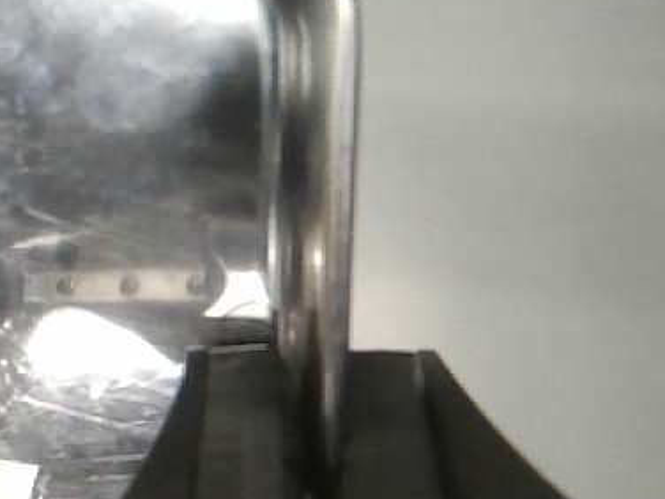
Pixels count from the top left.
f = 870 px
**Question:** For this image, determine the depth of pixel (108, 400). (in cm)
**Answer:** Looks like 15.4 cm.

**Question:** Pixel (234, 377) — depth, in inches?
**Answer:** Maybe 4.4 in.

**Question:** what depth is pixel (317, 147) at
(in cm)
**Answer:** Roughly 12.8 cm from the viewpoint.

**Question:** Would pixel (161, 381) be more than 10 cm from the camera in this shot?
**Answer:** Yes.

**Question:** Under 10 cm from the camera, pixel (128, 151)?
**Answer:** No.

